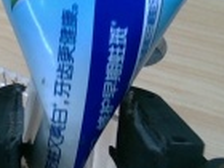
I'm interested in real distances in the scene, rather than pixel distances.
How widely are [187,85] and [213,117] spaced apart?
0.104 feet

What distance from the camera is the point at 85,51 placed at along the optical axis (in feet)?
0.214

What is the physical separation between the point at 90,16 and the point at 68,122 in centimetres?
2.1

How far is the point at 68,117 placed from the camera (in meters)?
0.068

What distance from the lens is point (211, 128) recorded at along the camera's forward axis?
261 millimetres

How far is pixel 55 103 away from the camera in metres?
0.067

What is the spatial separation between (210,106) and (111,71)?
0.217 meters

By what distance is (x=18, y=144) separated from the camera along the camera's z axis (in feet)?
0.245

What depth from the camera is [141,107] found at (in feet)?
0.297

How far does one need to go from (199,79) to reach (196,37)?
46mm

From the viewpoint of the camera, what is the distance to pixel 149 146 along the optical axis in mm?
79

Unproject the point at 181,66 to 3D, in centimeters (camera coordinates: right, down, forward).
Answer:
(5.3, -1.4, 29.5)

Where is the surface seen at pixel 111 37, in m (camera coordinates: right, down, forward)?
(0.000, -0.008, 0.066)

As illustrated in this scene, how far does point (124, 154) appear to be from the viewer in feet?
0.310

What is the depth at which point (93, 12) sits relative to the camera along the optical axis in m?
0.064

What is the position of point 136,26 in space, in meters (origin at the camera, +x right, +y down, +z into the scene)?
(0.004, -0.010, 0.066)
